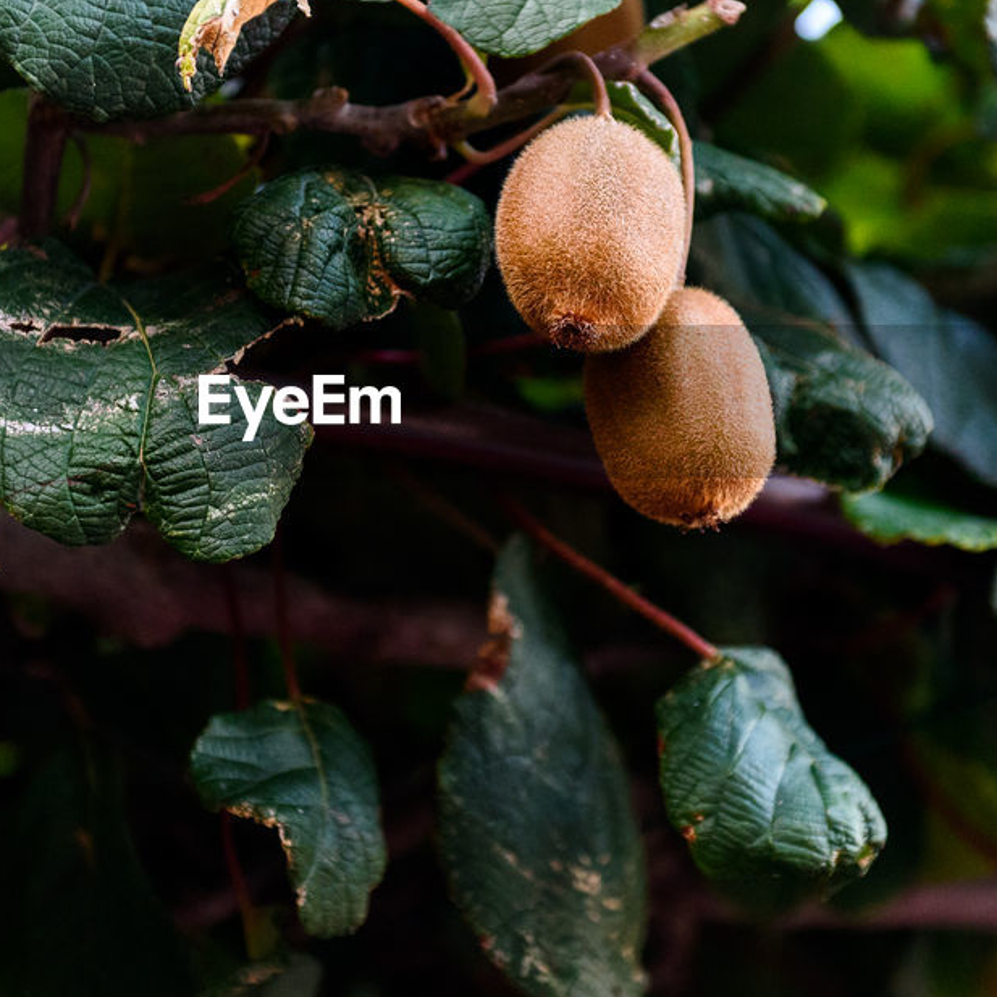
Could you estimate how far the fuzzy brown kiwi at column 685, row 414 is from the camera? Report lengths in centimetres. 44.8 centimetres
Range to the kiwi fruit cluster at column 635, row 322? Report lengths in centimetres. 43.8 centimetres
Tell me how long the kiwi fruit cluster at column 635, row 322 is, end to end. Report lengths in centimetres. 10.1 centimetres
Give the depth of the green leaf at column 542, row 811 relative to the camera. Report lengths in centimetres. 52.1 centimetres
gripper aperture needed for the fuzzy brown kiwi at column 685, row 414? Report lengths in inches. 1.7 inches
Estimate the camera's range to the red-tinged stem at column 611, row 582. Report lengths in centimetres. 53.7 centimetres
